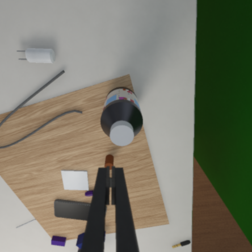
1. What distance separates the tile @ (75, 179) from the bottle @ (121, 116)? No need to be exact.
0.26 m.
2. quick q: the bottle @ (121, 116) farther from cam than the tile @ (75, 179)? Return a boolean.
False
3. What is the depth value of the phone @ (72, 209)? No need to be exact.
0.44 m.
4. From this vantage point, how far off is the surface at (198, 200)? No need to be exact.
1.61 m.
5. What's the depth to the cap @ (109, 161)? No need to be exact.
0.35 m.
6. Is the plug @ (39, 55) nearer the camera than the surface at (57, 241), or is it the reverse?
The plug @ (39, 55).
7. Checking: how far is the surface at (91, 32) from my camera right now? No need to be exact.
0.26 m.
